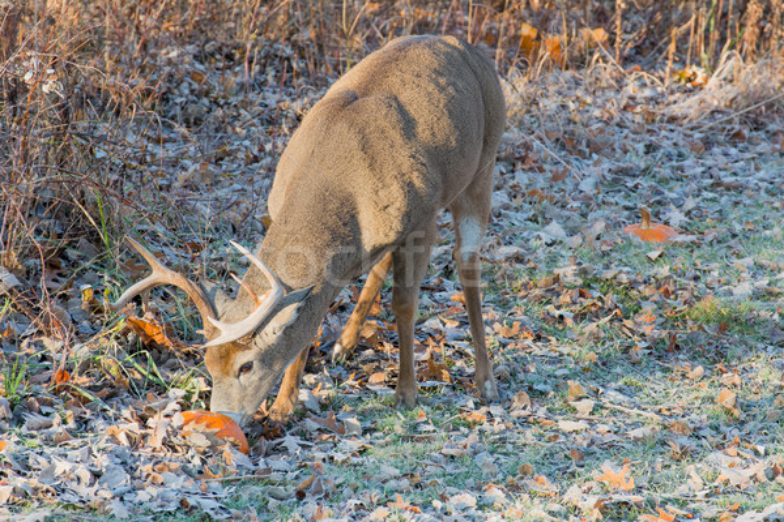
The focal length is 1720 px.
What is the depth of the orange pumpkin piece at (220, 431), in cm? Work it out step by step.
Edge pixels: (181, 413), (247, 439)
Physical span ≈ 36.2 cm
Apparent span = √((247 − 181)² + (439 − 413)²) = 71 px
Distance from the camera = focal length × physical span / apparent span = 1720 × 36.2 / 71 = 877.0 cm
